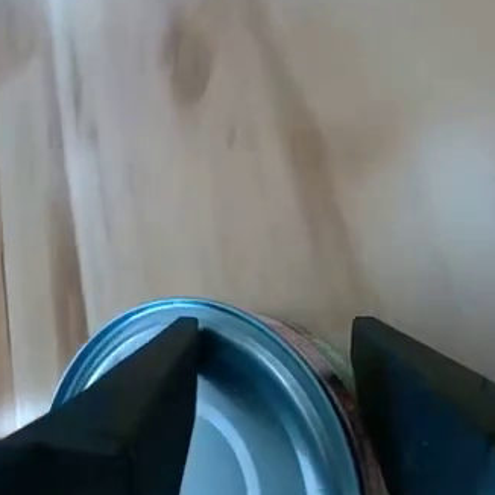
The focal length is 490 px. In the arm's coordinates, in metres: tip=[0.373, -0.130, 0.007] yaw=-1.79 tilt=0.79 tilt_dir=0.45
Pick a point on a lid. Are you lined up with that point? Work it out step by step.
Lid: pixel (234, 435)
Where the gripper would land if lowered vertically: (282, 342)
Offset right in the image ≈ -0.006 m
Offset up in the image ≈ -0.019 m
Image right, in the arm's axes = (cos(yaw), sin(yaw)) = (cos(-1.79), sin(-1.79)) = (-0.217, -0.976)
Image up, in the arm's axes = (-sin(yaw), cos(yaw)) = (0.976, -0.217)
Move = offset right * image right + offset up * image up = -0.006 * (-0.217, -0.976) + (-0.019) * (0.976, -0.217) = (-0.017, 0.010) m
New position = tip + move = (0.373, -0.130) + (-0.017, 0.010) = (0.356, -0.120) m
Length of the move = sqrt((-0.017)^2 + 0.010^2) = 0.01972 m
Lined up (within 0.02 m)? 0.01972 < 0.02, so yes
